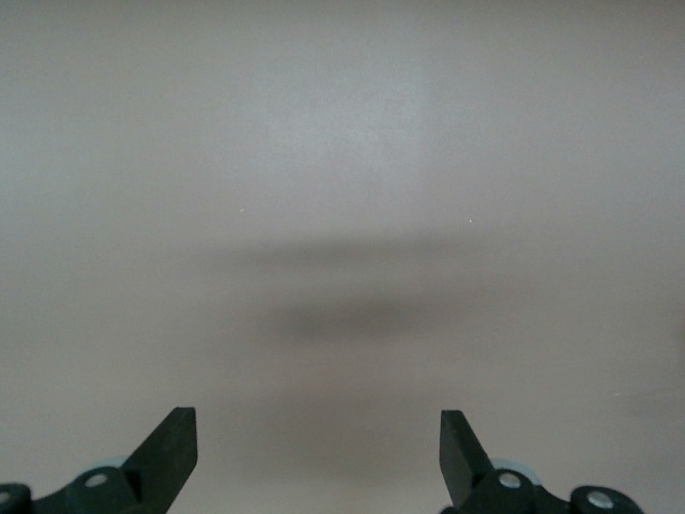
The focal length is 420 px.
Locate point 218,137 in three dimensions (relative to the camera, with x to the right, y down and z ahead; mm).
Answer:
(-148, -145, 483)

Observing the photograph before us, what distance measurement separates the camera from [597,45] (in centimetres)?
45.6

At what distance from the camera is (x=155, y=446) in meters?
0.12

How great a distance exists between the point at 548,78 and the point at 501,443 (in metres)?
0.46

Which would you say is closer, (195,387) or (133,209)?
(133,209)

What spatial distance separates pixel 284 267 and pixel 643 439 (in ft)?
1.76

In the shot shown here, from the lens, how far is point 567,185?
19.24 inches

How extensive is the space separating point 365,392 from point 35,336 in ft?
1.44

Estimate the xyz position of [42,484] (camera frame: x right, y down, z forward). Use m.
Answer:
(-0.428, 0.314, 0.581)

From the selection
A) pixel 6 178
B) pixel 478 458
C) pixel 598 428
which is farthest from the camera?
pixel 598 428

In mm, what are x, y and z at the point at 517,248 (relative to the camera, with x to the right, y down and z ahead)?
(210, -15, 506)

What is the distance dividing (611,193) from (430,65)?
10.33 inches

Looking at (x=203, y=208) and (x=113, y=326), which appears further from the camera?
(x=113, y=326)

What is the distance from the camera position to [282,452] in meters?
0.57

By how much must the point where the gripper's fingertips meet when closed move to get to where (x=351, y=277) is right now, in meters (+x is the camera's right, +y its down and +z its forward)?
(0.017, -0.042, 0.352)

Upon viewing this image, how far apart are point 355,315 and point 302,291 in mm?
74

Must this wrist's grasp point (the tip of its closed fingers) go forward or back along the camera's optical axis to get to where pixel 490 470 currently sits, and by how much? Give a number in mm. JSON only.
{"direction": "back", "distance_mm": 52}

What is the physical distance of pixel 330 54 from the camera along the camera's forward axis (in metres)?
0.46

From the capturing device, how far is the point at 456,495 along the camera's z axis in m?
0.13

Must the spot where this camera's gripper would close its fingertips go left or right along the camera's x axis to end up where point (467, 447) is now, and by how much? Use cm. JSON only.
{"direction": "right", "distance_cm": 4.6}

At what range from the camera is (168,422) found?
0.446ft

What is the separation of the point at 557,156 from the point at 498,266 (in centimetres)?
14.4

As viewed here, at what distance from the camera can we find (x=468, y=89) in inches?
18.41

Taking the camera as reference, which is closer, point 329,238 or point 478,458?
point 478,458

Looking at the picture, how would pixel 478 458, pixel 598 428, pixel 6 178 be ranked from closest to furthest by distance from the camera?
pixel 478 458, pixel 6 178, pixel 598 428

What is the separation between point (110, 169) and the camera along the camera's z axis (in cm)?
49.2

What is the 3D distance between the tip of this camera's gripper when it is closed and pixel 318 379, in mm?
392
